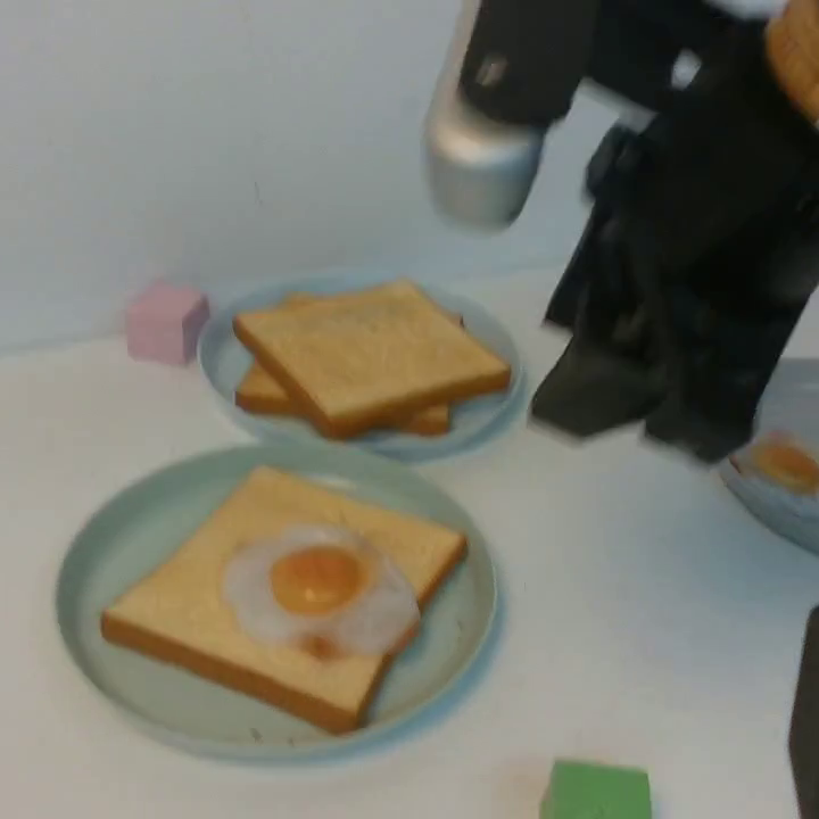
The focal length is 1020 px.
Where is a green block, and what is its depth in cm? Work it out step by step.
Position in the image: (596, 789)
Endpoints: (546, 788), (651, 788)
Apparent span = 651 - 546 = 105 px
True span ~ 3.9 cm
Depth = focal length * true span / apparent span = 1020 * 3.9 / 105 = 37.9 cm
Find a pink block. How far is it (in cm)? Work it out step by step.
Position in the image: (166, 320)
Endpoints: (158, 363), (172, 284)
Apparent span = sqrt((172 - 158)**2 + (363 - 284)**2) = 80 px
True span ~ 5.0 cm
Depth = focal length * true span / apparent span = 1020 * 5.0 / 80 = 63.8 cm
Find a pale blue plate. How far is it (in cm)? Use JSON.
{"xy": [224, 364], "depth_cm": 60.9}
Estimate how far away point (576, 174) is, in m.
0.725
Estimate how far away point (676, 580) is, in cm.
52.5
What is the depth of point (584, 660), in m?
0.473
